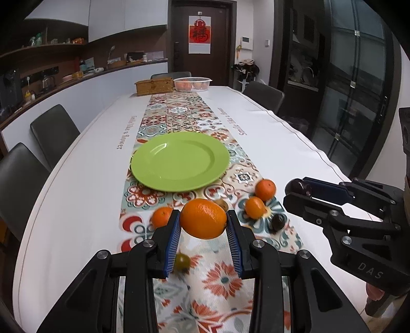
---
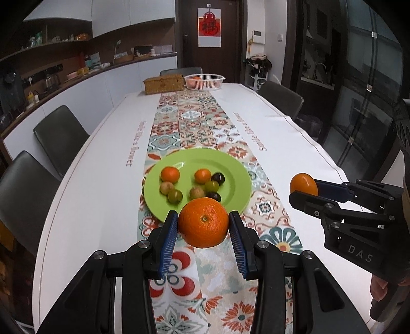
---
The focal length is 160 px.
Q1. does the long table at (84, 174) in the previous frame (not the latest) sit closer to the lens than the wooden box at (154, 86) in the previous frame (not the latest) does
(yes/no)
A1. yes

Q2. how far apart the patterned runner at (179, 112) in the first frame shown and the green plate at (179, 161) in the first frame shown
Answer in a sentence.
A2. I get 35.2 cm.

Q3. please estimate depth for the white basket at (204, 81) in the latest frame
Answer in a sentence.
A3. Its depth is about 85.2 cm.

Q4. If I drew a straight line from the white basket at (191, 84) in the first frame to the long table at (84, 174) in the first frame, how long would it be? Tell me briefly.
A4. Around 87.2 cm, point to point.

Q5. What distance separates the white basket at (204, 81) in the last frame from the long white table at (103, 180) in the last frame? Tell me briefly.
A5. 81.4 cm

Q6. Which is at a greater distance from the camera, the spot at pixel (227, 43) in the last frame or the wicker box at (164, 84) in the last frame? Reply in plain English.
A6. The spot at pixel (227, 43) in the last frame, by depth.

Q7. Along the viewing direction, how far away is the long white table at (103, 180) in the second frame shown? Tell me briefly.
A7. Approximately 35.5 cm.

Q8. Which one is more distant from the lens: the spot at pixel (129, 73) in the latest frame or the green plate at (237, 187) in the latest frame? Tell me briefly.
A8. Farther: the spot at pixel (129, 73) in the latest frame

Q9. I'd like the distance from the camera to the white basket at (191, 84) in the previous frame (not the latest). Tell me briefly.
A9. Around 91.9 cm.

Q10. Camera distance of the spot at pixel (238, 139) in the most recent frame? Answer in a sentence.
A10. I'd estimate 47.1 cm.

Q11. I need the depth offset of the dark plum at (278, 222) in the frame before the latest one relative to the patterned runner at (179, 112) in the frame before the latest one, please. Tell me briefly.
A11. Close to -40.2 cm.

